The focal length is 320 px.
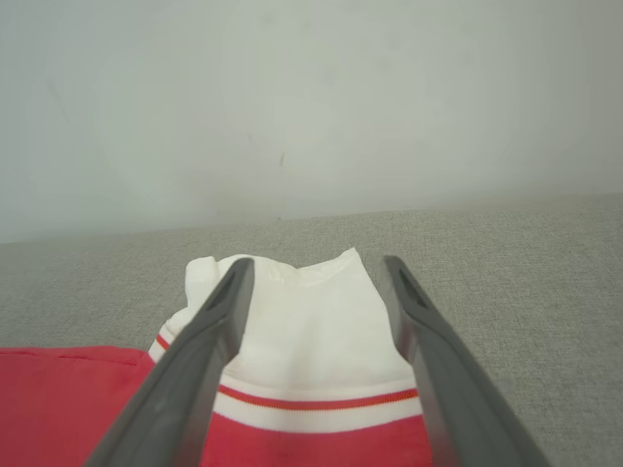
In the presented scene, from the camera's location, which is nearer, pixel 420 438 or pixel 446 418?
pixel 446 418

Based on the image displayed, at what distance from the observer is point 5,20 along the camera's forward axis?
38.9 cm

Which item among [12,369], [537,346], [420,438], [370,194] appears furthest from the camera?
[370,194]

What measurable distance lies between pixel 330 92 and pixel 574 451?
1.204ft

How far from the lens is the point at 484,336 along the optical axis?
0.154 m

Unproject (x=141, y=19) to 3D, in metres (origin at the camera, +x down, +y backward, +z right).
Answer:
(-0.232, -0.364, -0.184)

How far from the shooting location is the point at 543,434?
4.50 inches

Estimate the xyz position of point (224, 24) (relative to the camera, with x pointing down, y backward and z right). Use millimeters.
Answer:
(-219, -352, -90)

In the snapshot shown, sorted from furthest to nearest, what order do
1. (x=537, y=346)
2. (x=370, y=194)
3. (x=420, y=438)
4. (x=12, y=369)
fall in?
(x=370, y=194) → (x=12, y=369) → (x=537, y=346) → (x=420, y=438)

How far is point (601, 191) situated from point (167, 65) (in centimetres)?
54.2

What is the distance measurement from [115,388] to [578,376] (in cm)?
23.5

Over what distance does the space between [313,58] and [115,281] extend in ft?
0.966

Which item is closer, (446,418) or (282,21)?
(446,418)

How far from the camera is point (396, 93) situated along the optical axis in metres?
0.358

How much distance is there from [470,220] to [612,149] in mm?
255

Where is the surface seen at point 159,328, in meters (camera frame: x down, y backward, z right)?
(0.063, -0.211, -0.100)

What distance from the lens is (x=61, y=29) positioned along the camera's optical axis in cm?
38.4

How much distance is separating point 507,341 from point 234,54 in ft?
1.240

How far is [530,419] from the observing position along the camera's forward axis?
0.120m

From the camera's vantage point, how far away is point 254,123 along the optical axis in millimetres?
407

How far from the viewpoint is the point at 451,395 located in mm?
62

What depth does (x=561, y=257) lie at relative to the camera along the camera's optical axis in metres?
0.190
